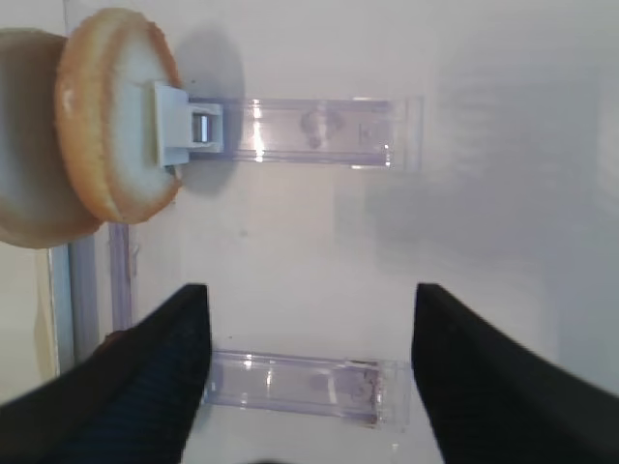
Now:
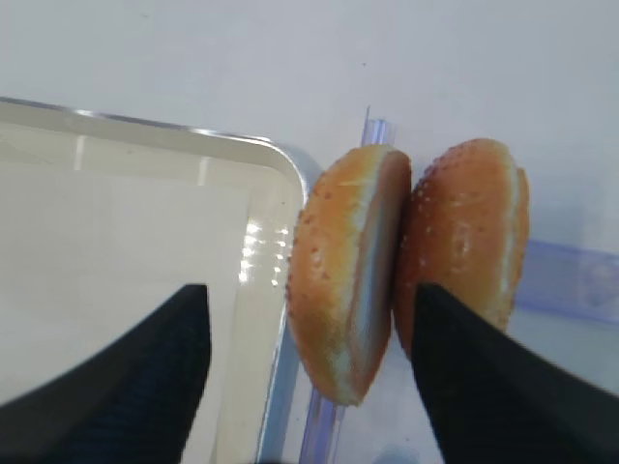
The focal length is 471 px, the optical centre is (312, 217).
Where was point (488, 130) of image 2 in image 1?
[203, 0]
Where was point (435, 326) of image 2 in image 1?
on the gripper
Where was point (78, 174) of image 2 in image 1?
out of view
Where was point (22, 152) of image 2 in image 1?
out of view
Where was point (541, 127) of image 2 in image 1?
out of view
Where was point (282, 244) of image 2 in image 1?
hidden
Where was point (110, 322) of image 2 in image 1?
out of view
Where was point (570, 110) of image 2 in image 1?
out of view
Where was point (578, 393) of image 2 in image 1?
on the gripper
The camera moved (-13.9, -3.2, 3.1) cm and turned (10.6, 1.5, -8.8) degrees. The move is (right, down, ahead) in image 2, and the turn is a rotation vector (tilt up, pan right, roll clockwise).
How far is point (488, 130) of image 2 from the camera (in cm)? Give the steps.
Match in image 1: (203, 0)
Lens distortion: small
Without the rotation = (203, 0) rotated by (-10.6, -1.5, 8.8) degrees = (224, 83)
Shift in x = 224 − 488 = -264 px
Pixels from centre = 224 − 312 = -88 px
Depth = (focal length × move right − pixels from centre × move ahead) ÷ shift = (471 × (-13.9) − (-88) × 3.1) ÷ (-264) = (-6546.9 − (-272.8)) ÷ (-264) = -6274.1 ÷ (-264) = 23.8 cm
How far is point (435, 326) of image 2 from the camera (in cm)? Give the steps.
Match in image 1: it moves with the camera, so can't triangulate
Depth ≈ 10.3 cm
